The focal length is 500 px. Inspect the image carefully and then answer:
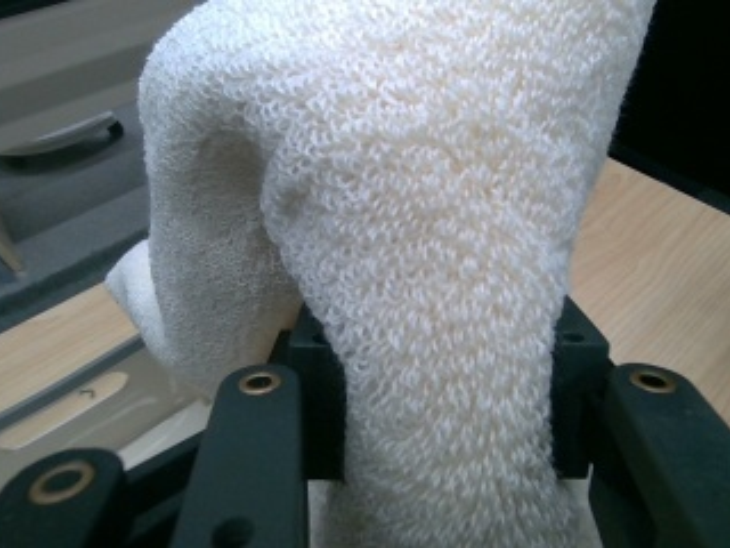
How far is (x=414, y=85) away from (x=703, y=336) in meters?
0.447

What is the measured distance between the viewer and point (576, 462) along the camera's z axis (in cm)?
7.4

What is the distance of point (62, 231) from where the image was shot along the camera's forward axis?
4.835ft

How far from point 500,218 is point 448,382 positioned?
23 millimetres

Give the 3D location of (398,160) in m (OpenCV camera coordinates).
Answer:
(0.004, -0.015, 0.066)

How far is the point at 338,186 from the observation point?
0.069 meters

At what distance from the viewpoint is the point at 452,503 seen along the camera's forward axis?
0.223 feet

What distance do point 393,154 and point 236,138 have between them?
27 mm

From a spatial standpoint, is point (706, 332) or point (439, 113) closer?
point (439, 113)

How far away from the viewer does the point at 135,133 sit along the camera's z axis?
5.989 feet

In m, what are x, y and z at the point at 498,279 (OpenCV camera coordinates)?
(0.018, 0.001, 0.067)

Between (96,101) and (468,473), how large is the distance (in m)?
1.431

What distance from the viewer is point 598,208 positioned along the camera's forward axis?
51.9 cm

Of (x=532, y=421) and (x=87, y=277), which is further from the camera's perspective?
(x=87, y=277)

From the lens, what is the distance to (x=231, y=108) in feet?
0.242

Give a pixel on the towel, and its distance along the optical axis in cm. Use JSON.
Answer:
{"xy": [407, 192], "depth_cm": 6.7}

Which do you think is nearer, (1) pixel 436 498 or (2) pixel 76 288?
(1) pixel 436 498

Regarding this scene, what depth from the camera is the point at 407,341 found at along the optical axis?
69 millimetres

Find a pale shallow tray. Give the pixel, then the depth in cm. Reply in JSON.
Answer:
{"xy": [33, 437], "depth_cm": 33.4}
